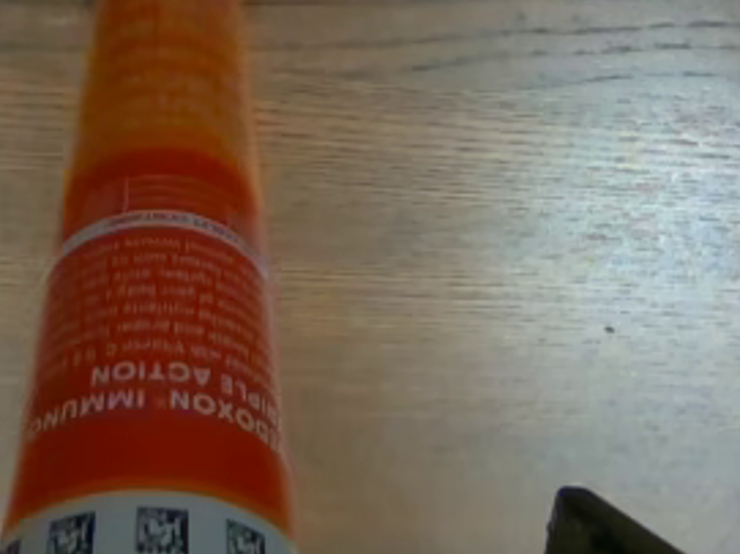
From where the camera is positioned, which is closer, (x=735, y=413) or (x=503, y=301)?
(x=503, y=301)

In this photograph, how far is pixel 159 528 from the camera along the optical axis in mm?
68

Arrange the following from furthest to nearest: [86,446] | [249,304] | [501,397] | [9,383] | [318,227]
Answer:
1. [501,397]
2. [9,383]
3. [318,227]
4. [249,304]
5. [86,446]

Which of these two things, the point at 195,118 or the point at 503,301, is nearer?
the point at 195,118

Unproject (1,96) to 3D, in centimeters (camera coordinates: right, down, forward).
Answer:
(-7.8, -3.8, 17.8)

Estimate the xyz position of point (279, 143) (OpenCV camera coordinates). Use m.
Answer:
(-0.021, -0.030, 0.197)

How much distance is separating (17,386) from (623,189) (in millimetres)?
166

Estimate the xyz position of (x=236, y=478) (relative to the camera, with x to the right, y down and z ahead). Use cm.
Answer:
(-1.1, 1.7, 7.5)

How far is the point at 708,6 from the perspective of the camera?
0.625 feet

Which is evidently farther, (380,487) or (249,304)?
(380,487)

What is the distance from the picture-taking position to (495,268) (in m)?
0.232

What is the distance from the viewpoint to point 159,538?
67mm

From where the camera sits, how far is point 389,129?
0.652ft

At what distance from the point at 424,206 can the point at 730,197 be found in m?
0.075

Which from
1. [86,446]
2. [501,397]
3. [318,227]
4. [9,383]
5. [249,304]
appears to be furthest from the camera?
[501,397]

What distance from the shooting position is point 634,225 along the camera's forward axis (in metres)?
0.228

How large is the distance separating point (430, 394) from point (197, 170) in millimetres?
170

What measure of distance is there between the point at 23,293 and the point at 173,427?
0.157 m

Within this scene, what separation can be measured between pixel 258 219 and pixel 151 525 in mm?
49

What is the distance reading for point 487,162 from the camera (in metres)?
0.209

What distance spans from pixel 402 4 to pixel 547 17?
0.031 metres

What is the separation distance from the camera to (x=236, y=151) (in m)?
0.112

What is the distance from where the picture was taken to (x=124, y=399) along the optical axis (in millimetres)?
77
